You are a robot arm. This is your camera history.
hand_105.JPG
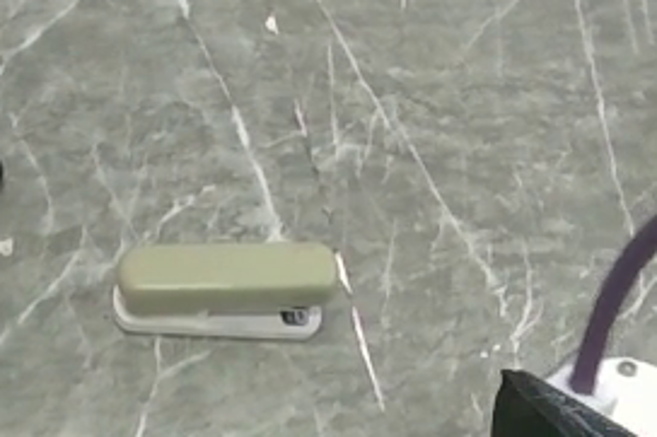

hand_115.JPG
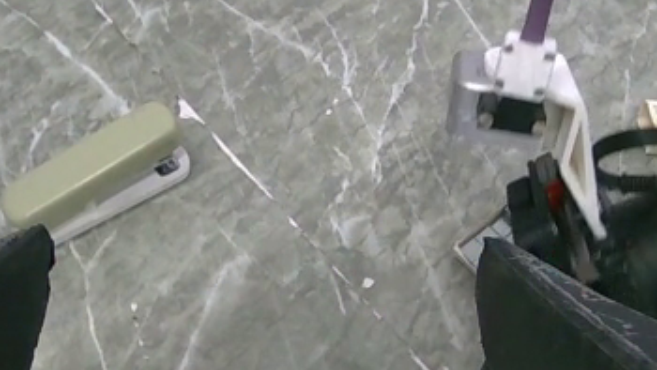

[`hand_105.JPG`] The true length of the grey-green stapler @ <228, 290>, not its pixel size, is 10.5 cm.
